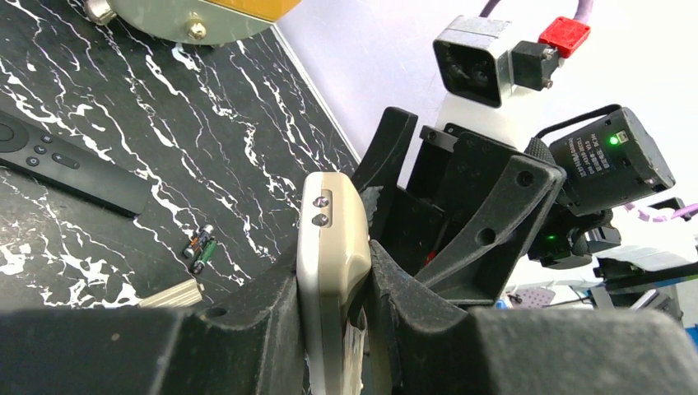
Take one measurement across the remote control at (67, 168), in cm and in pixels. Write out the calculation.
Physical size ≈ 3.8 cm
Edge pixels: (59, 187), (77, 147)
Size in the image = sqrt((77 - 59)^2 + (187 - 147)^2) = 44 px
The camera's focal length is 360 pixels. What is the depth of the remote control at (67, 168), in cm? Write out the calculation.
Depth = focal length * physical size / size in the image = 360 * 3.8 / 44 = 31.1 cm
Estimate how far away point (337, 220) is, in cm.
10.5
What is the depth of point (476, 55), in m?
0.181
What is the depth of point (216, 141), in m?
0.453
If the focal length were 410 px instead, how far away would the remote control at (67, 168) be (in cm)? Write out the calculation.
Depth = focal length * physical size / size in the image = 410 * 3.8 / 44 = 35.4 cm
